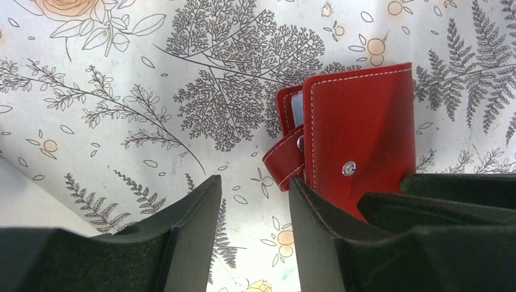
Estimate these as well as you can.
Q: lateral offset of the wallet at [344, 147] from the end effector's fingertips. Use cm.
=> 4.7 to the right
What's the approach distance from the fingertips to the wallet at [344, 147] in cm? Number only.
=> 0.7
